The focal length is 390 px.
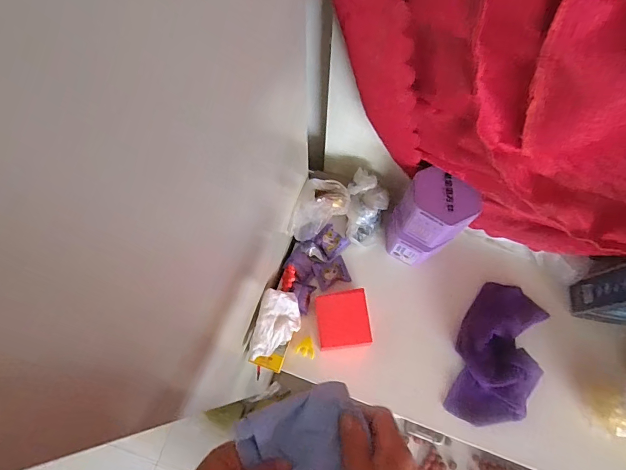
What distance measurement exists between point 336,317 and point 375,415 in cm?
27.5

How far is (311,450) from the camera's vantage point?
14.77 inches

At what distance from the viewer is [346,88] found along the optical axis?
54.8 cm

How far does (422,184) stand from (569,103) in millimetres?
254

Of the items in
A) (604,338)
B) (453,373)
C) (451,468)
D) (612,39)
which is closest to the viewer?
(612,39)

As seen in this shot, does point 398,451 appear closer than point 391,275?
Yes

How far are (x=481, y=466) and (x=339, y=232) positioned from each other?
103.6cm

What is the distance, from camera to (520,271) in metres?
0.752

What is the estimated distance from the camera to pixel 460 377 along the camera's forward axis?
0.663 metres

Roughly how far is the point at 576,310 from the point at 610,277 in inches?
4.05

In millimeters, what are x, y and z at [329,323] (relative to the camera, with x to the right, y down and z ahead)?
(28, 149, 660)

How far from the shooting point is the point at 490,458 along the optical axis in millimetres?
1266

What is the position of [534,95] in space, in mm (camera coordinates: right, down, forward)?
(205, -129, 363)

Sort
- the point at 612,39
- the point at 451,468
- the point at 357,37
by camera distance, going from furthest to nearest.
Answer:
1. the point at 451,468
2. the point at 357,37
3. the point at 612,39

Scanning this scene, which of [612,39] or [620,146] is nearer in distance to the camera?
[612,39]

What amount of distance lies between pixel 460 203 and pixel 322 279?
273 mm

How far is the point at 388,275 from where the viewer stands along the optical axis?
2.400ft

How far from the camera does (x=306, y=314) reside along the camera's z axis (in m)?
0.699

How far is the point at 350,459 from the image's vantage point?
0.355 metres

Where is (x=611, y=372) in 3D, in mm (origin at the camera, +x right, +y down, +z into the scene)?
(566, 260, 743)

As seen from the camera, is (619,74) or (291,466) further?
(291,466)

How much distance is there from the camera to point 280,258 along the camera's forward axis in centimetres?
67.0

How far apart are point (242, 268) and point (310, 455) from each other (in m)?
0.216
